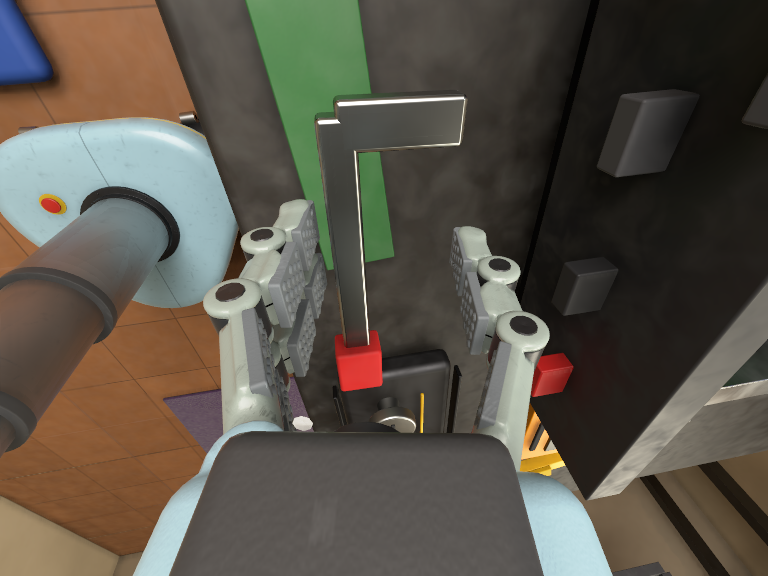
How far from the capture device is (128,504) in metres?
2.090

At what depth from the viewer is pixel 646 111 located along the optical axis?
0.187 m

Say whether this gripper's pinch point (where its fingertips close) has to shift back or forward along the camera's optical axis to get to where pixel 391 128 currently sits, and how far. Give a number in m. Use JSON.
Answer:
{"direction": "back", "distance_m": 0.032}

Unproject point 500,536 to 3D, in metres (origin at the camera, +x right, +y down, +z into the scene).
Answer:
(0.010, 0.021, 0.028)

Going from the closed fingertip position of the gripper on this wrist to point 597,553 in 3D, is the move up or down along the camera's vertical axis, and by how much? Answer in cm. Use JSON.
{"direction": "down", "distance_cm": 5.1}

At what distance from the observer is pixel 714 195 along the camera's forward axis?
0.612 ft

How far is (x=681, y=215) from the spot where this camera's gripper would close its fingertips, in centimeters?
19.5

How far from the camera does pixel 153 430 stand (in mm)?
1680

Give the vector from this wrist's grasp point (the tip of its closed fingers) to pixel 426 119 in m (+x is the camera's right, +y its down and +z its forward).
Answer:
(0.014, -0.042, -0.032)

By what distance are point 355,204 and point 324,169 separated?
17 millimetres

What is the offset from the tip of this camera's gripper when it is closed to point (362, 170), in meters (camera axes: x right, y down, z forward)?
(-0.021, -0.098, 0.175)

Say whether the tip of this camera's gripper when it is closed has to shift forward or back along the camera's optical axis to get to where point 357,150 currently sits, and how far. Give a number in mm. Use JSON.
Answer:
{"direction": "back", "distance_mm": 29}

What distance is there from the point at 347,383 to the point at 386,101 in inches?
5.44

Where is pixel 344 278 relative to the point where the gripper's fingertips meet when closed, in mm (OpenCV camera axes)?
(-18, 10, 3)

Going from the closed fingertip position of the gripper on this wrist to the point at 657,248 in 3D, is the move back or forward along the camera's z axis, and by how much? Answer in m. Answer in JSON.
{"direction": "forward", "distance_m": 0.081}

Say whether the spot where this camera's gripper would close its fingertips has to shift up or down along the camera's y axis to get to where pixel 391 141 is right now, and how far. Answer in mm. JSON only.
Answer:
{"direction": "up", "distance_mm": 36}

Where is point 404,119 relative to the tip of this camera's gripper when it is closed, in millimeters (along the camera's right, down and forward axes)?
(6, -42, -33)

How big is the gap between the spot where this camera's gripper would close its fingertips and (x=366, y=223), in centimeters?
21.8

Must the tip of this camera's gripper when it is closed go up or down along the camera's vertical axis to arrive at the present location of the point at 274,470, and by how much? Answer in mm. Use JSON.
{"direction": "down", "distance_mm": 33}
